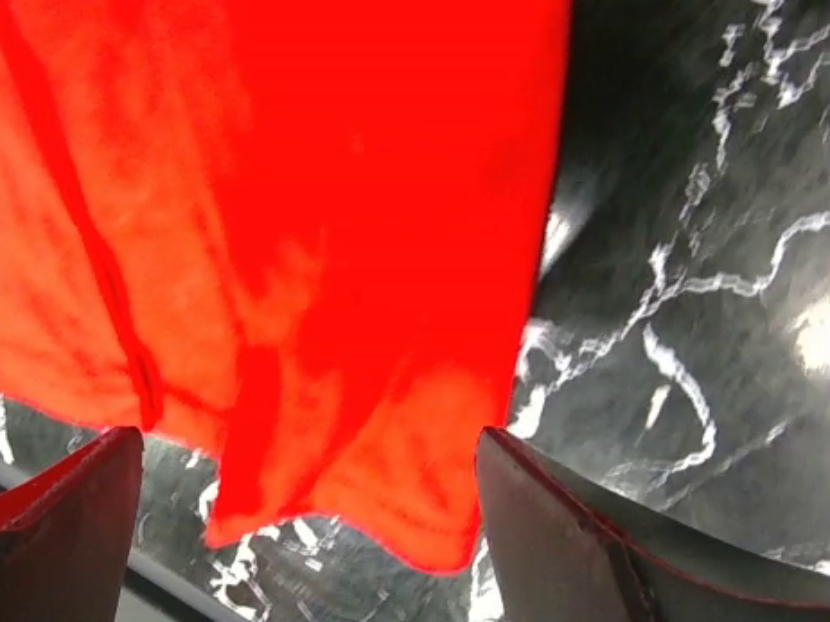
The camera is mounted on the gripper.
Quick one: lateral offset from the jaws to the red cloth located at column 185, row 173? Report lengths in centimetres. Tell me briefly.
3.0 cm to the left, roughly.
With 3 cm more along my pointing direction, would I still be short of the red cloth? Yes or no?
yes
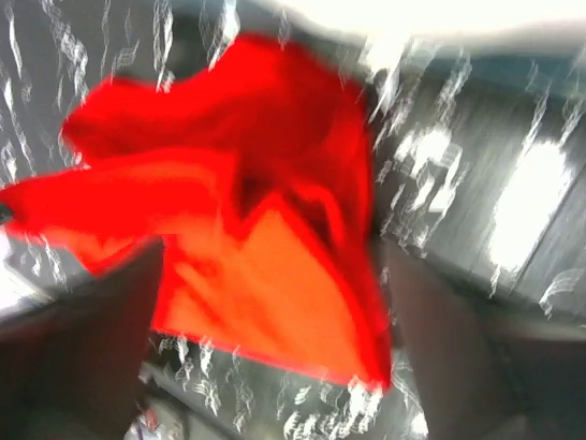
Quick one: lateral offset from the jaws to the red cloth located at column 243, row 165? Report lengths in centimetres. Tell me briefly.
1.9 cm to the left, roughly.
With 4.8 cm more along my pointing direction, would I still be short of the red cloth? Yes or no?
yes
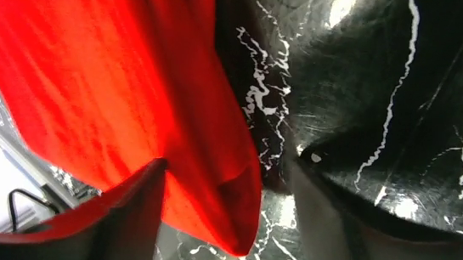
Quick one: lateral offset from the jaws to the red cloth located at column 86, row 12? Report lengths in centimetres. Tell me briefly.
6.6 cm to the left, roughly.
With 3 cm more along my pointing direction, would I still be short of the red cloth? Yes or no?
yes
